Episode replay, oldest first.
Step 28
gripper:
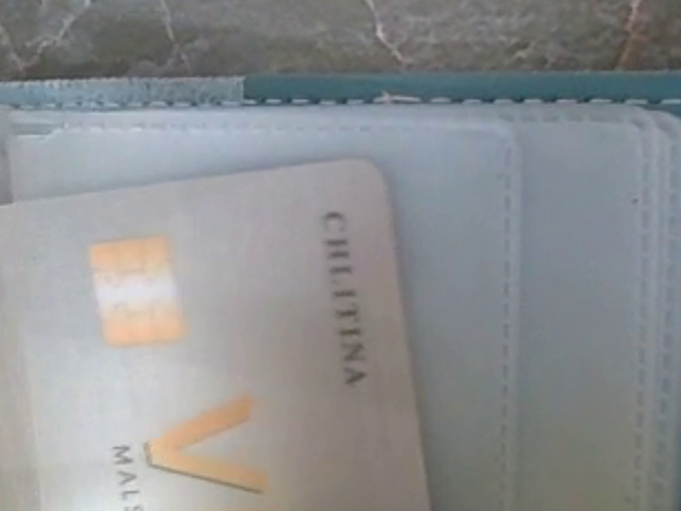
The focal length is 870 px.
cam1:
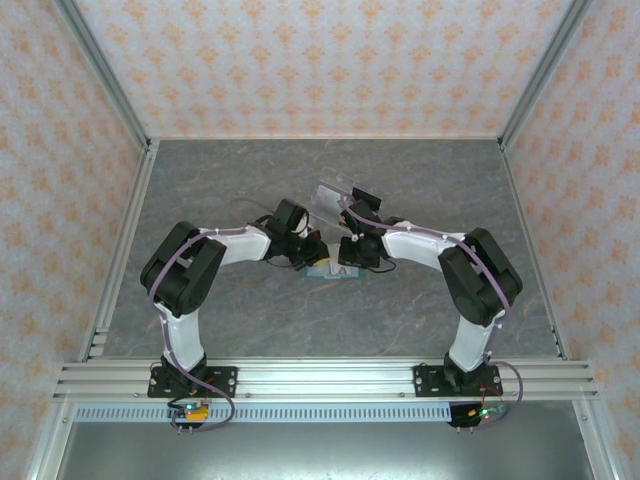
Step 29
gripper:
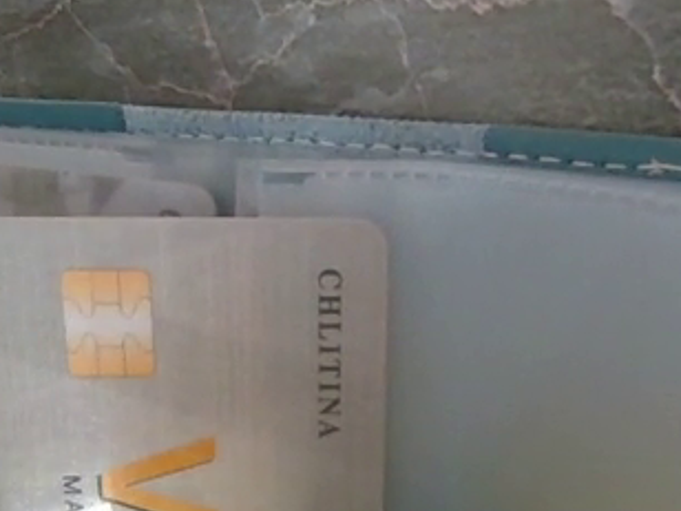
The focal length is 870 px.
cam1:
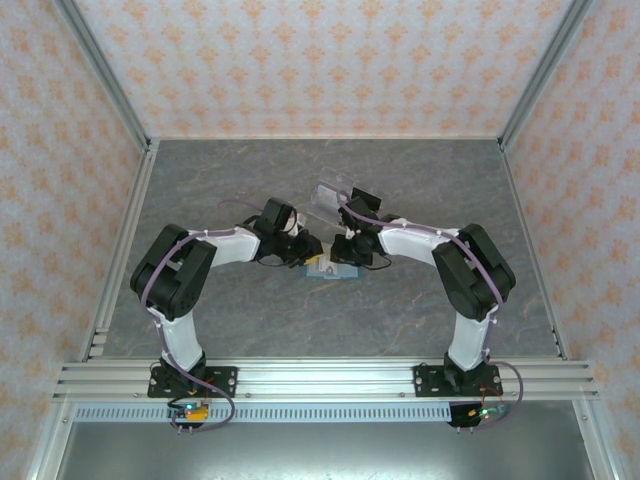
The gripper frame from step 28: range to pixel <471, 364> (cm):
8.4
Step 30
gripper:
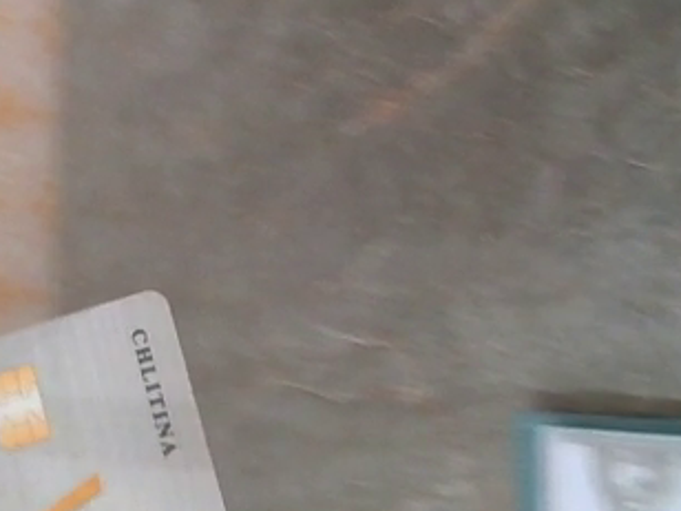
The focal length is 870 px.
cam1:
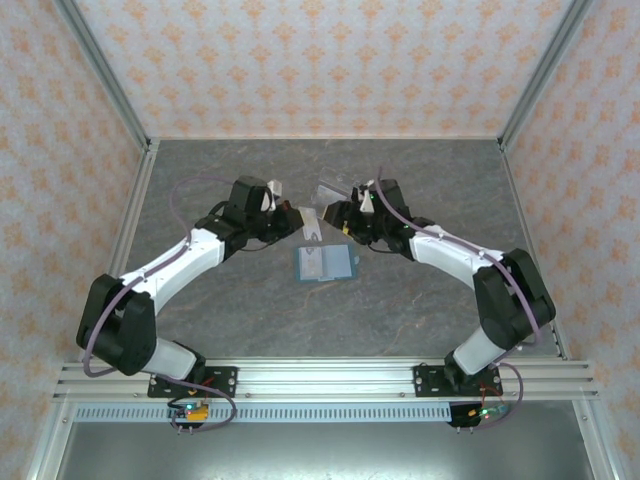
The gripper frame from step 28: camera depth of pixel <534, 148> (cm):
7.9
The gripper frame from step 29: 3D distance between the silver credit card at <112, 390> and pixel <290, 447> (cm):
1.9
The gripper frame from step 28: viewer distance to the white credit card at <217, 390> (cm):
9.0
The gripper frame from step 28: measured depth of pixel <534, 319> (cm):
8.1
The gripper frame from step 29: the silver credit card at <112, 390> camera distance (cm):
8.9
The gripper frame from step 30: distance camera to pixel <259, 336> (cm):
38.2
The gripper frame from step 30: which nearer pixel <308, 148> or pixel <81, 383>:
pixel <81, 383>
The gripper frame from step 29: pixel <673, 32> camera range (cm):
7.6
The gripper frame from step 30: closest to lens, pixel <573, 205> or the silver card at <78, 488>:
silver card at <78, 488>
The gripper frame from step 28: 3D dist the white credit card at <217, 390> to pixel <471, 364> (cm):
2.6
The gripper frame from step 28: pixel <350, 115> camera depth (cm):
8.3
